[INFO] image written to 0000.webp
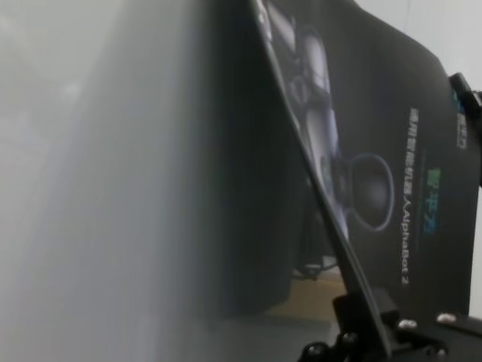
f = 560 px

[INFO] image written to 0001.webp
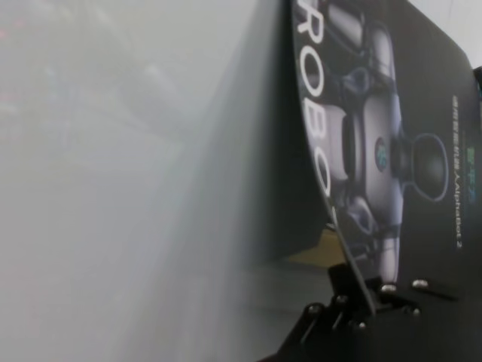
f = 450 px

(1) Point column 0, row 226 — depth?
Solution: around 7.5 inches
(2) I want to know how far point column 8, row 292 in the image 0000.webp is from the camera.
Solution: around 9.1 inches
